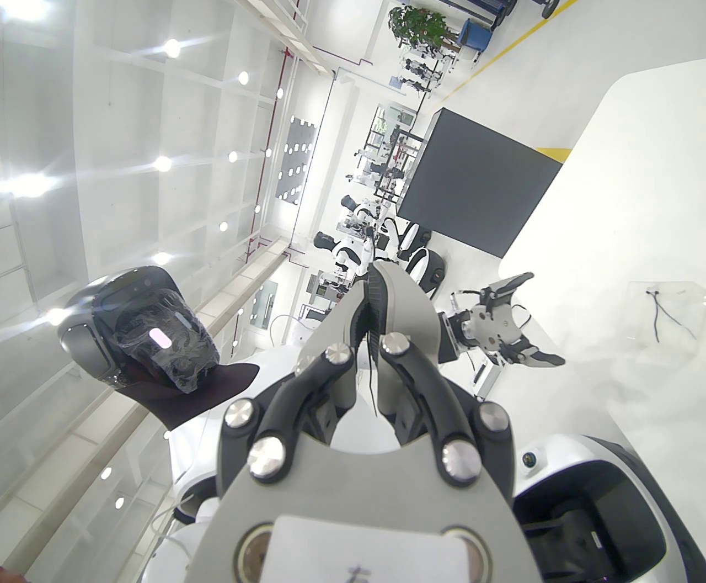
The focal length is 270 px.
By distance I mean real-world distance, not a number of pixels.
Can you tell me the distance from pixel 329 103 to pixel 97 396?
7.317 metres

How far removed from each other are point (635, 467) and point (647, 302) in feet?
1.901

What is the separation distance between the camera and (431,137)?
1684mm

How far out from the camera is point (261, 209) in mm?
6934

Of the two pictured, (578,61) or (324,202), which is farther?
(324,202)

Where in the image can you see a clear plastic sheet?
[641,294]

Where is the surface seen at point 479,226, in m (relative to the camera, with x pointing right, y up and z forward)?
(0.808, 0.373, 1.874)

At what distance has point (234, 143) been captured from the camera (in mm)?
5336

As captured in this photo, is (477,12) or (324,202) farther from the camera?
(324,202)

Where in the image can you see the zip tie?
(657, 318)

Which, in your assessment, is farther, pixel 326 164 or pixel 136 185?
pixel 326 164

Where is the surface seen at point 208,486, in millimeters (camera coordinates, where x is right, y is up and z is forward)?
(-221, -290, 344)

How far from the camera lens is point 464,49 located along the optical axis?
488.1cm

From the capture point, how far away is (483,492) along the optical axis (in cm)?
5.5

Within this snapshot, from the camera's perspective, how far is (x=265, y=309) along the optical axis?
22.599 ft

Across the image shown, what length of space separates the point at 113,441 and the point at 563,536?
5.061 m

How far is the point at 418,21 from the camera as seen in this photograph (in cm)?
457.4

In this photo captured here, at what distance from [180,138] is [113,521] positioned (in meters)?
6.351

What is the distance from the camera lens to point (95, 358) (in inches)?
14.05
